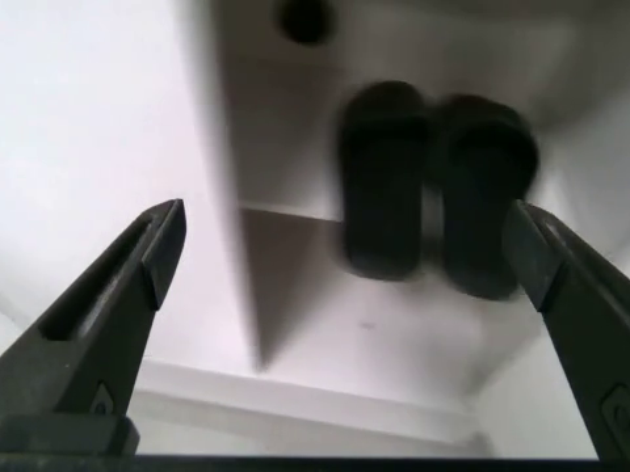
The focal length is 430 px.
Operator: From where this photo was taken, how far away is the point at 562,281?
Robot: about 9.8 cm
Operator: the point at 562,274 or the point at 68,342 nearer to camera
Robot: the point at 68,342
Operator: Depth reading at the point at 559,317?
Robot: about 9.9 cm
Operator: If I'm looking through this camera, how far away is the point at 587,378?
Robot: about 8.8 cm
